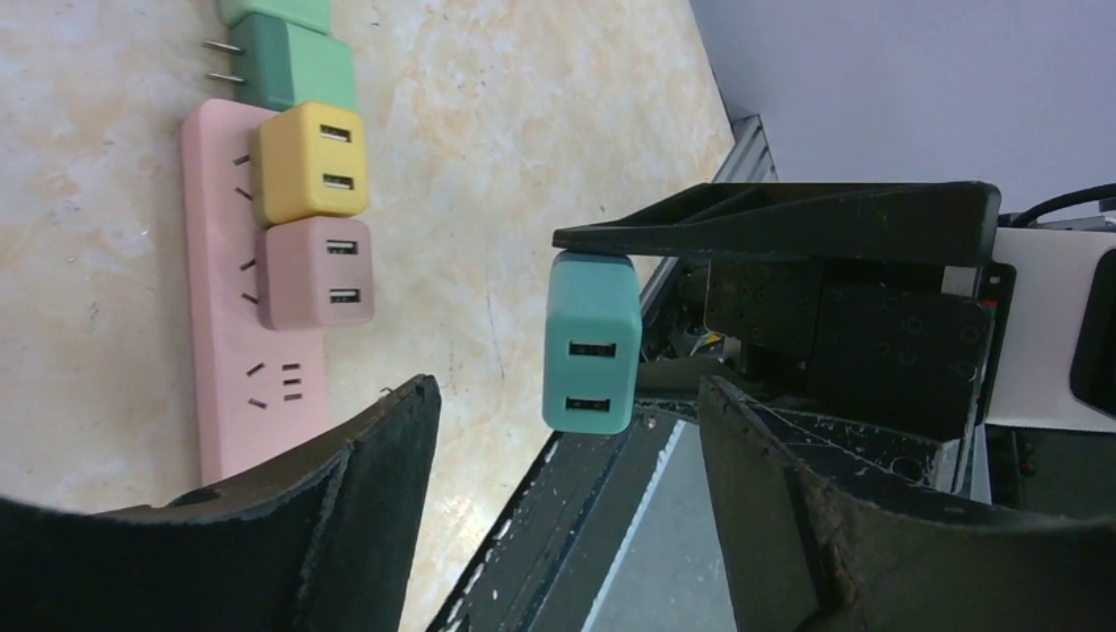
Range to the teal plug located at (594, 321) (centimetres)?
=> It's roughly 15.0 cm from the lens.
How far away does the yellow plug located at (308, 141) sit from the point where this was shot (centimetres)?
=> Maybe 20.2 cm.
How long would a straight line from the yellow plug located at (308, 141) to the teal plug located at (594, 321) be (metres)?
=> Approximately 0.129 m.
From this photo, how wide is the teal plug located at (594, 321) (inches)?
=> 1.0 in wide.
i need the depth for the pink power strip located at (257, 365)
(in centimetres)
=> Its depth is about 22.7 cm.
